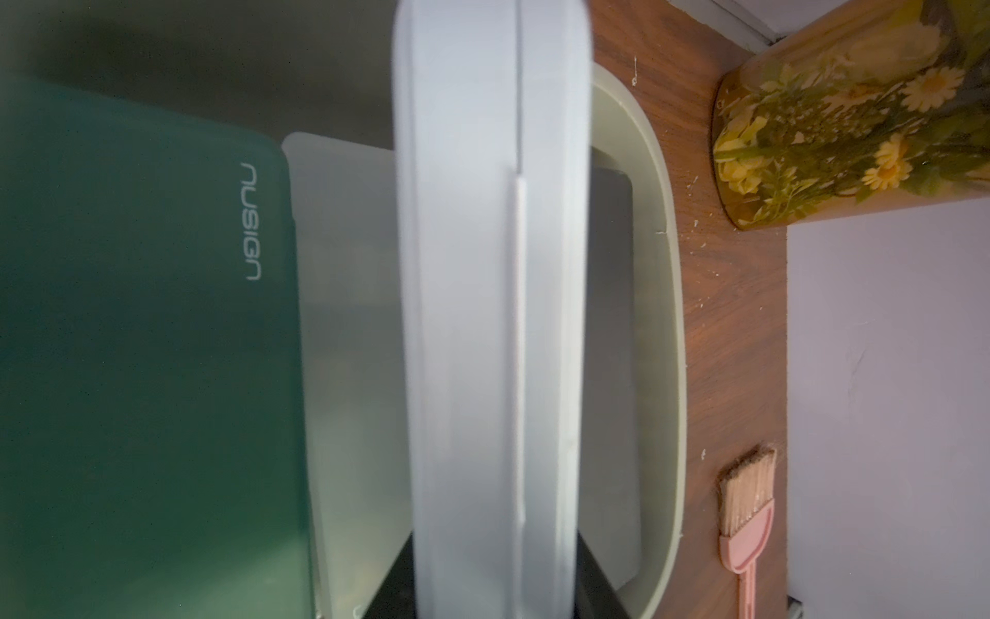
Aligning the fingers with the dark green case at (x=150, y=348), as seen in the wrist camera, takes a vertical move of 1.8 in up.
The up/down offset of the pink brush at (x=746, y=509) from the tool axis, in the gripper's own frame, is 10.2 in down.
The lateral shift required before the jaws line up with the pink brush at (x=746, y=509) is 11.2 in to the right.
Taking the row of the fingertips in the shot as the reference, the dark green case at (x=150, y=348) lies above it.
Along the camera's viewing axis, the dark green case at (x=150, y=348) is 3.3 in out.
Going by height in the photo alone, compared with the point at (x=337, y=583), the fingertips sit higher.
